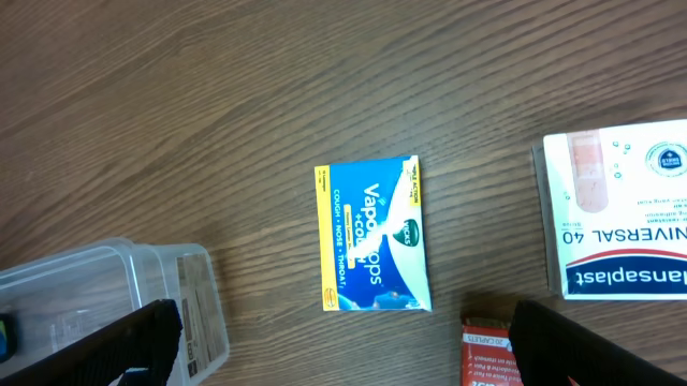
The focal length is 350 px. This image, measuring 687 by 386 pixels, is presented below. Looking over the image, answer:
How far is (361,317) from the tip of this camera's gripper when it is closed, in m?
0.206

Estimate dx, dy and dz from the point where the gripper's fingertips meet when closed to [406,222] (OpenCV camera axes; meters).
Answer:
(0.048, -0.012, 0.158)

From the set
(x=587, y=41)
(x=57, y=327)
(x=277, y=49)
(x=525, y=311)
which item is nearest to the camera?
(x=525, y=311)

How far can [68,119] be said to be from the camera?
1.269 ft

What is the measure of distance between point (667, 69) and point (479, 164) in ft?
0.460

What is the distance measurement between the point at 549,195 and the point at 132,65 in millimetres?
409

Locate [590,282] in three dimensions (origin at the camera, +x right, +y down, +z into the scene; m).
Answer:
(0.157, 0.057, 0.216)

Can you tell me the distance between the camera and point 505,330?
0.770ft

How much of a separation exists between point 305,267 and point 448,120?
172mm

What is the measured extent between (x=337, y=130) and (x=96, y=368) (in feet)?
0.844

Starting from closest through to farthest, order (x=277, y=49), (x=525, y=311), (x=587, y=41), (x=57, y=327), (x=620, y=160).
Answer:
(x=525, y=311) < (x=620, y=160) < (x=587, y=41) < (x=277, y=49) < (x=57, y=327)

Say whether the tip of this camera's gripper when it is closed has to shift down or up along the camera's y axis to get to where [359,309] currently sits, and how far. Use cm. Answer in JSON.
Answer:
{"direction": "down", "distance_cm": 5.4}

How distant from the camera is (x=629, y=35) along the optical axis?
0.820ft

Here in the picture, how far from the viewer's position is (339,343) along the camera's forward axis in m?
0.291

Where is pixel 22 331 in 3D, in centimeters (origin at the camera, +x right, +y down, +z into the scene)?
(-35.3, 15.6, 38.3)

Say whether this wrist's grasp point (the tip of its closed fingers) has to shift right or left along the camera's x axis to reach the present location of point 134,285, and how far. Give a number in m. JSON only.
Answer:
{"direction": "left", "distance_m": 0.131}

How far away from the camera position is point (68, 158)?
383 mm

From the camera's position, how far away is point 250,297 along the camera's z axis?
315 millimetres

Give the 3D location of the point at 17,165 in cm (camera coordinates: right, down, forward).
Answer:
(-37.7, -3.0, 40.3)

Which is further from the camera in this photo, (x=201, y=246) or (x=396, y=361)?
(x=201, y=246)

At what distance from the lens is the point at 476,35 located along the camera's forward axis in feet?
0.912

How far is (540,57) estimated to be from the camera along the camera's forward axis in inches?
10.41

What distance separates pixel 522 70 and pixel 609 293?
0.168 m

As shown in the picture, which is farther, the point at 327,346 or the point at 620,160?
the point at 327,346

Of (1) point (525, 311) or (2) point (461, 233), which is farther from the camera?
(2) point (461, 233)

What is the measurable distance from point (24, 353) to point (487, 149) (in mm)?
519

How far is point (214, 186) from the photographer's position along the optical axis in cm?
33.2
